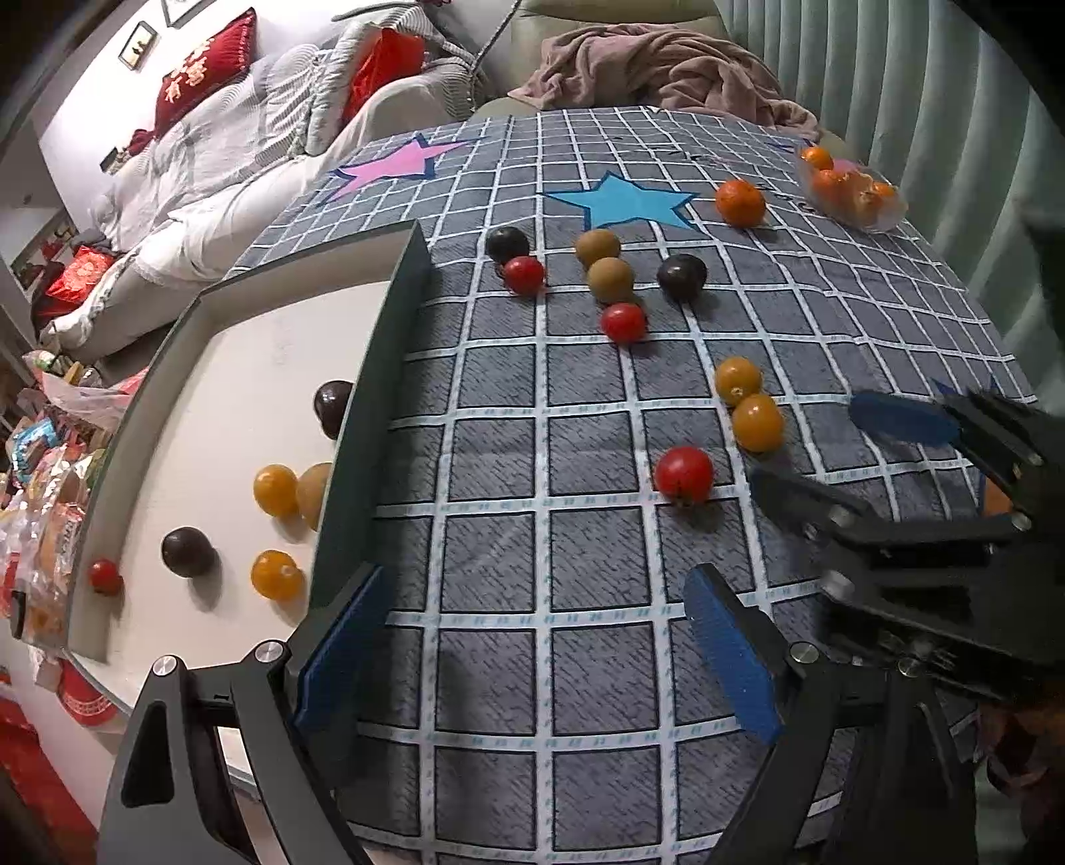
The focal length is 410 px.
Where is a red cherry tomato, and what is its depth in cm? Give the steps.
Location: (685, 470)
Endpoints: (677, 499), (692, 446)
Apparent size = sqrt((692 - 677)^2 + (499 - 446)^2) = 55 px
Actual size ≈ 1.9 cm
Distance from the camera = focal length * actual size / apparent size = 410 * 1.9 / 55 = 14.2 cm
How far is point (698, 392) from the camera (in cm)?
17.1
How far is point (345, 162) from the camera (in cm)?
44.0
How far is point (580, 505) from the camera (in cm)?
15.1
